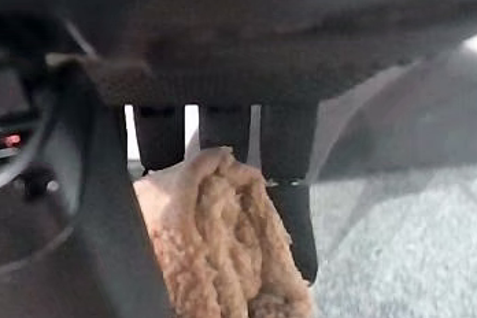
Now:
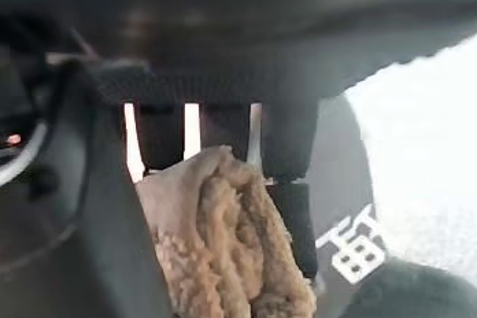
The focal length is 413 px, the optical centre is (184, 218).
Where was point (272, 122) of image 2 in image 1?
on the gripper
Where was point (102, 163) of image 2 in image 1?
on the gripper
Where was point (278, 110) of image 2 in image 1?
on the gripper
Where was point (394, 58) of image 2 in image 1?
on the gripper
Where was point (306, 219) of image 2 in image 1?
on the gripper
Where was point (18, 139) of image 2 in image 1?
on the gripper
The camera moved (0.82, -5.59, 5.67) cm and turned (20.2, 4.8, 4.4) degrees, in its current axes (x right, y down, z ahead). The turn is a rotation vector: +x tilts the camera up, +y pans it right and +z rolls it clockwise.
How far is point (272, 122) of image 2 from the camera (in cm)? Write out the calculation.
In image 1: it moves with the camera, so can't triangulate
Depth by eye: about 11.1 cm
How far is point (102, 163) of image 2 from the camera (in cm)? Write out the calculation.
In image 1: it moves with the camera, so can't triangulate
Depth by eye: about 6.9 cm
